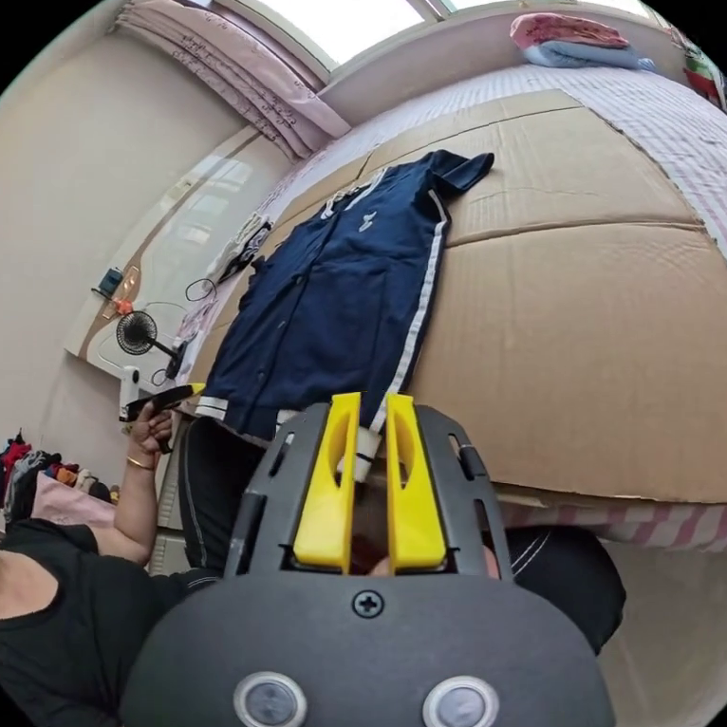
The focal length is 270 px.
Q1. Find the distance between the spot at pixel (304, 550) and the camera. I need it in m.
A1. 0.055m

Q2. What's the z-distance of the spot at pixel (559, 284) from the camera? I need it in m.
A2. 0.241m

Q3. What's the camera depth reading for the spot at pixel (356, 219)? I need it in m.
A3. 0.614m

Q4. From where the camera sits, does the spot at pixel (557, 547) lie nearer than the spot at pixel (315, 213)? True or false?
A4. true

